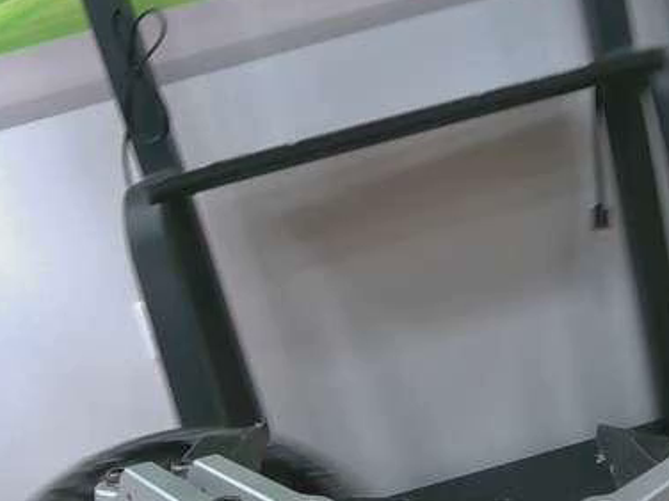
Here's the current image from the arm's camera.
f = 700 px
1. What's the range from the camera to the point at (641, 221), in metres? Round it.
0.78 metres
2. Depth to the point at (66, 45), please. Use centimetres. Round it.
89 centimetres
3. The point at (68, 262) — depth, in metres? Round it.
0.94 metres
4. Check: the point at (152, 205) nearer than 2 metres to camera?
yes
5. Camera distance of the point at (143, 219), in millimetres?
674 millimetres
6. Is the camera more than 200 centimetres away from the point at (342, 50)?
no
